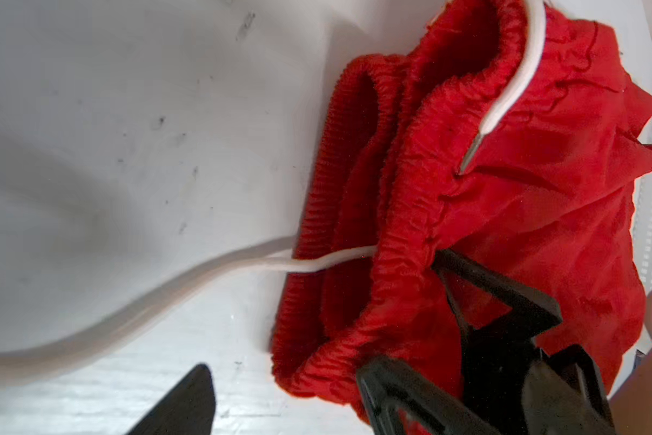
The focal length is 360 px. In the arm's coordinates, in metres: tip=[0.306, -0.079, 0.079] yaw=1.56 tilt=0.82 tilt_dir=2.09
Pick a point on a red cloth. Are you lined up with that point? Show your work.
Red cloth: pixel (536, 211)
Where the gripper would land if it went straight down: (245, 297)
Gap right in the picture ~ 0.123 m
Gap up in the picture ~ 0.025 m
Picture right, in the arm's axes = (cos(yaw), sin(yaw)) = (cos(1.56), sin(1.56)) = (0.011, 1.000)
Picture up, in the arm's axes = (-sin(yaw), cos(yaw)) = (-1.000, 0.011)
Move = gap right * picture right + gap up * picture up = 0.123 * (0.011, 1.000) + 0.025 * (-1.000, 0.011) = (-0.024, 0.123) m
New position = tip + move = (0.306, -0.079) + (-0.024, 0.123) = (0.282, 0.044) m
Length of the move = sqrt((-0.024)**2 + 0.123**2) = 0.125 m
Lined up (within 0.02 m)? 0.125 >= 0.02, so no
